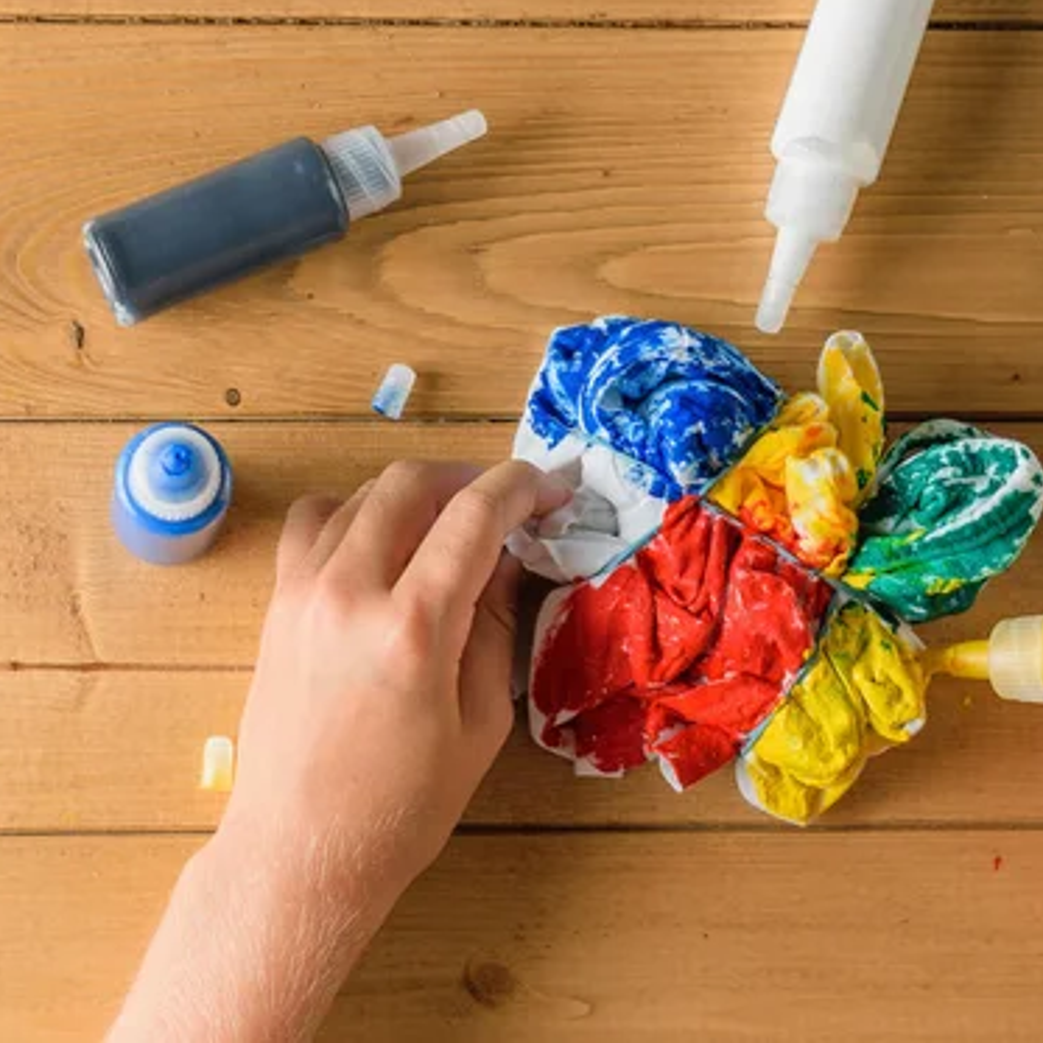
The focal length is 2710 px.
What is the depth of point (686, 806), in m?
0.893
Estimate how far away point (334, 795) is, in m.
0.825
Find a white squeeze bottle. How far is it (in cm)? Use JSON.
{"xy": [843, 99], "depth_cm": 88.0}
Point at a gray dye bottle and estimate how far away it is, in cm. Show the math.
Location: (255, 213)
Edges: (99, 278), (485, 121)
Span in pixels = √((485 − 99)² + (278 − 121)²) = 417 px
Actual span ≈ 13.5 cm
Depth = focal length × actual span ÷ span in pixels = 2710 × 13.5 ÷ 417 = 87.7 cm
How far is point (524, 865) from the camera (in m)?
0.889
